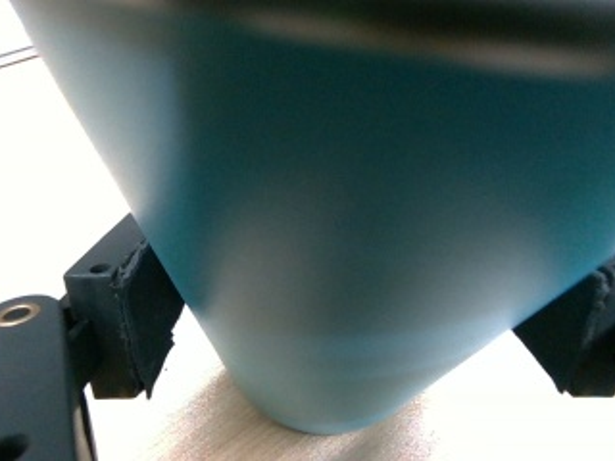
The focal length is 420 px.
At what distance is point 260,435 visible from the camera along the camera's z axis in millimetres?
108

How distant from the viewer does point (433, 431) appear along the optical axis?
111 millimetres

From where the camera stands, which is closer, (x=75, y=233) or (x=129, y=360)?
(x=129, y=360)

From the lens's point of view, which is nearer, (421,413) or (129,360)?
(129,360)

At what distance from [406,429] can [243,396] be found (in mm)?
45

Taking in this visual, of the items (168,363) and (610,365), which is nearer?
(610,365)

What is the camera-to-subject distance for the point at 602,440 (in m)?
0.11

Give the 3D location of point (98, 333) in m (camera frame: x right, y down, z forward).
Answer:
(-0.037, 0.018, 0.074)

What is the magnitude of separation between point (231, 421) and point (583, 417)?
97mm

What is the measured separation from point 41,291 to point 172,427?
0.06 m

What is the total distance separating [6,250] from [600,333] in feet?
0.55

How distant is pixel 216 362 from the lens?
119mm

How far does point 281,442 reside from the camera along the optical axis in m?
0.11

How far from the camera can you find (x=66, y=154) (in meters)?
0.17

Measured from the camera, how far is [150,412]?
0.361ft

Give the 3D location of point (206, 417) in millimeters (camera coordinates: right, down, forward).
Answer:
(-27, 49, 110)

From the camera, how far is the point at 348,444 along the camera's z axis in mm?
108
